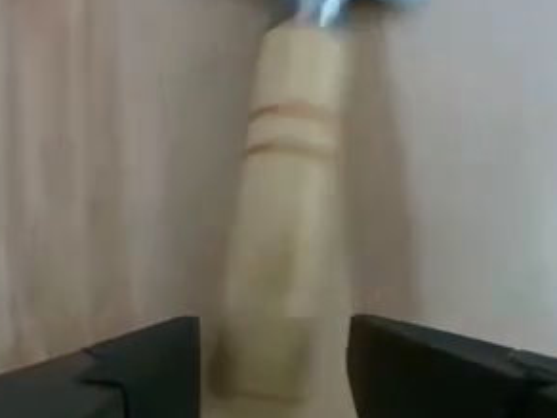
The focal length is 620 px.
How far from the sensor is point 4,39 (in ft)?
0.38

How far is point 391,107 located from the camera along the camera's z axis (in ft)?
0.45

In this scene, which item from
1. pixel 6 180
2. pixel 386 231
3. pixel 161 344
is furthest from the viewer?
pixel 386 231

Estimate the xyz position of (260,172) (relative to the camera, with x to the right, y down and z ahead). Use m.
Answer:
(-0.004, -0.007, 0.120)

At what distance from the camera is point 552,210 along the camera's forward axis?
147 mm

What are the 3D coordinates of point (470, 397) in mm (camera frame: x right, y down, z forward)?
(21, 21, 70)

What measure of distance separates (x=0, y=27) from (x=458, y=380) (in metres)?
0.10

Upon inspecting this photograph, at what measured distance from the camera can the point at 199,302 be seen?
12.0cm

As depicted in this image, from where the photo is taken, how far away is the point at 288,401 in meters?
0.11

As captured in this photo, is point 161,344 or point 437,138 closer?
point 161,344

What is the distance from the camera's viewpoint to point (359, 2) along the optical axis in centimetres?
13.8

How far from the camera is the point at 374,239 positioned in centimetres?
13.3

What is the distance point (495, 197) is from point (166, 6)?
0.270ft

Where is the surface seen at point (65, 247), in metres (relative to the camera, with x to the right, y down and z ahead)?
(-0.041, 0.007, 0.114)

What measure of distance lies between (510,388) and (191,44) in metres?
0.09

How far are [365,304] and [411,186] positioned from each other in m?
0.03

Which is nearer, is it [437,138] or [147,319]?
[147,319]

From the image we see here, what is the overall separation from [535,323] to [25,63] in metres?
0.12

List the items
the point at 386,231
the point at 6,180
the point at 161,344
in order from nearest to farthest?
the point at 161,344 → the point at 6,180 → the point at 386,231

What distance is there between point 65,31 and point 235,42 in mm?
34

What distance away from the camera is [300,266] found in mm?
116

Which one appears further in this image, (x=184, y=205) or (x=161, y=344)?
(x=184, y=205)

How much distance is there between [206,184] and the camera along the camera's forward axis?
4.86 inches
